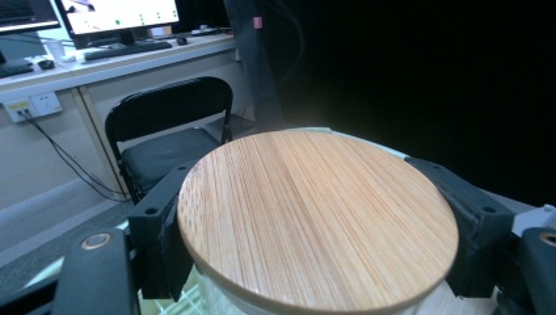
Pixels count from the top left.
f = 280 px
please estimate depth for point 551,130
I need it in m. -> 0.739 metres.
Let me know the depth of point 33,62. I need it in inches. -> 52.8 inches.
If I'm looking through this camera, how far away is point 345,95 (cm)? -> 125.2 centimetres.
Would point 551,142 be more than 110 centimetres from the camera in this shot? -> No.
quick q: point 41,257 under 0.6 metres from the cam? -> No.
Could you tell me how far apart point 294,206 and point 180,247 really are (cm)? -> 3.2 centimetres.
